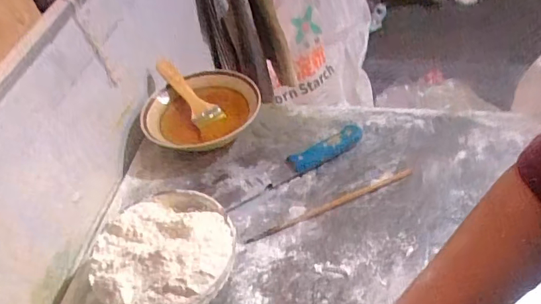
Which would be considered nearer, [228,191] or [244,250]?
[244,250]

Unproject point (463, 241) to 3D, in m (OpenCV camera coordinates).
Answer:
(0.160, 0.074, 0.373)

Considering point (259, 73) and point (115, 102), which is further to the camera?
point (259, 73)

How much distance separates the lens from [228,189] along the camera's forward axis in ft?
2.131

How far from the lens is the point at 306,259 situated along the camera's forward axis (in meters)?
0.558

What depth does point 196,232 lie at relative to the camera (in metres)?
0.501

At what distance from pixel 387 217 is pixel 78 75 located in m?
0.430

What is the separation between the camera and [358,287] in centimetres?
52.0

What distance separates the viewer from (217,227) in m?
0.518

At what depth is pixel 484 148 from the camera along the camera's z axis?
623 mm

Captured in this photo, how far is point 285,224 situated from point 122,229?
0.188 meters

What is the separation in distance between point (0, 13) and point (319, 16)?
80.2 cm

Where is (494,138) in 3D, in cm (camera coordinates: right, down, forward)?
(30.8, -1.9, 62.9)

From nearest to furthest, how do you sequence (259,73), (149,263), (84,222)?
(149,263)
(84,222)
(259,73)

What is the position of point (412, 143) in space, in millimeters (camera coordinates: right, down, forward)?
(198, -11, 649)

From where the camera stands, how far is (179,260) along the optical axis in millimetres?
476

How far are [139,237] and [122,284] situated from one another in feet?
0.185

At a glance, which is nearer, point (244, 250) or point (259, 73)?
point (244, 250)

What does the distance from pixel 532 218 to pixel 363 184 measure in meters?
0.284

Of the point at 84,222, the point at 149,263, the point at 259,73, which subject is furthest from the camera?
the point at 259,73

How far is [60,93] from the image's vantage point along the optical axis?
625 millimetres

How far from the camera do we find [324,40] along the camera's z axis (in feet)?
4.012

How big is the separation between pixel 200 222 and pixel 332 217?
170 mm
